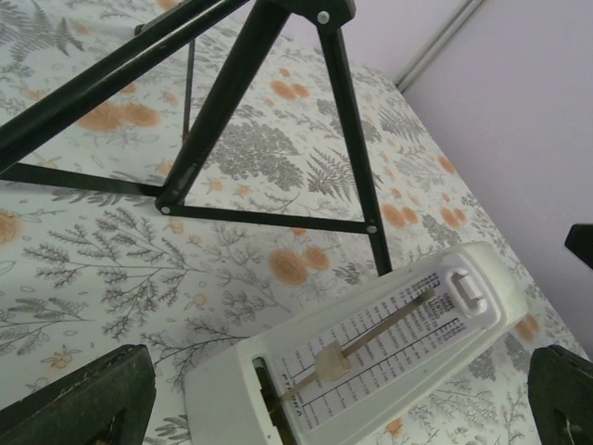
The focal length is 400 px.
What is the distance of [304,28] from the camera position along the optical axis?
2.308 ft

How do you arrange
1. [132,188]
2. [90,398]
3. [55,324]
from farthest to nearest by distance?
[132,188] → [55,324] → [90,398]

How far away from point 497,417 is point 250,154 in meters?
0.390

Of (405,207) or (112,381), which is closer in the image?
(112,381)

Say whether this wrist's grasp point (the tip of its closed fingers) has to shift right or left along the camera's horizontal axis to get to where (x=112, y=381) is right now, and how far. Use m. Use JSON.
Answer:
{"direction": "left", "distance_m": 0.047}

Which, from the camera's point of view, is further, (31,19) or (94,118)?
(31,19)

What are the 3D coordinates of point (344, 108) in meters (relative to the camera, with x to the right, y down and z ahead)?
(0.029, -0.069, 0.238)

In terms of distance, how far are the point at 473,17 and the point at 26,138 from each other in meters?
0.865

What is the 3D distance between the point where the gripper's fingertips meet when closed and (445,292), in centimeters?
8.8

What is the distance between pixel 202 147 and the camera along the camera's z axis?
27.4 centimetres

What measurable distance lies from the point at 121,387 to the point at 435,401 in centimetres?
36.3

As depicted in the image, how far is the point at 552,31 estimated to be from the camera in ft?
2.209

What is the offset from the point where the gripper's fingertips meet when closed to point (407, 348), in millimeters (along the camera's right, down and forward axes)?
(38, 21, 78)

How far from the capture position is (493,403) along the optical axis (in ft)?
1.365

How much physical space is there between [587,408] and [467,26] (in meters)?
0.900

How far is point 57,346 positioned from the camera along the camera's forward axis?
0.248 metres

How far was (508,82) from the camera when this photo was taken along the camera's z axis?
28.97 inches

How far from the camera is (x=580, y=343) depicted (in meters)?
0.658

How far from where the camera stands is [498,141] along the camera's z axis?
752mm

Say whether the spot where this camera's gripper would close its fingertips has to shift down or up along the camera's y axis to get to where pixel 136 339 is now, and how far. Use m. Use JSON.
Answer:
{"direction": "down", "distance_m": 0.043}

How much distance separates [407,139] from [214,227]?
19.05 inches

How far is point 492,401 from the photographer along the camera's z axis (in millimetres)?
419

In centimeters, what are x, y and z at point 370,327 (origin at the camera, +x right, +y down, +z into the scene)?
(3.5, 4.9, 18.4)

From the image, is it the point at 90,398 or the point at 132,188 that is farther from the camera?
the point at 132,188

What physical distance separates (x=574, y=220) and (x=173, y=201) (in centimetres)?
67.7

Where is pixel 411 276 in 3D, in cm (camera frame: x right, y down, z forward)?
(5.2, 2.4, 17.5)

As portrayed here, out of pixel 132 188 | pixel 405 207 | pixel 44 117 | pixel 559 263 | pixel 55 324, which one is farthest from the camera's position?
pixel 559 263
